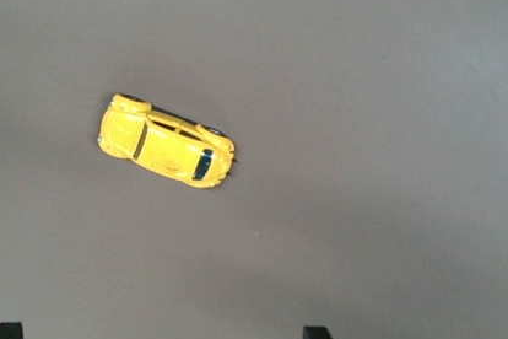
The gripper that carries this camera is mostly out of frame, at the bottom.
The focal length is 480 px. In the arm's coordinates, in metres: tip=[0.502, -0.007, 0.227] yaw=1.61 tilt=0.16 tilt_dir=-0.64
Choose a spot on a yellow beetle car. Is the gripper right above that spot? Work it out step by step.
Yellow beetle car: at (188, 151)
Going straight down, the gripper lands at: (208, 177)
Error right in the image ≈ -0.014 m
Error up in the image ≈ 0.022 m
Image right, in the arm's axes = (cos(yaw), sin(yaw)) = (cos(1.61), sin(1.61)) = (-0.039, 0.999)
Image up, in the arm's axes = (-sin(yaw), cos(yaw)) = (-0.999, -0.039)
Move = error right × image right + error up × image up = -0.014 × (-0.039, 0.999) + 0.022 × (-0.999, -0.039) = (-0.021, -0.015) m
New position = tip + move = (0.502, -0.007) + (-0.021, -0.015) = (0.481, -0.022) m
Length of the move = √((-0.021)² + (-0.015)²) = 0.026 m
Lined up (within 0.02 m)? 0.026 ≥ 0.02, so no
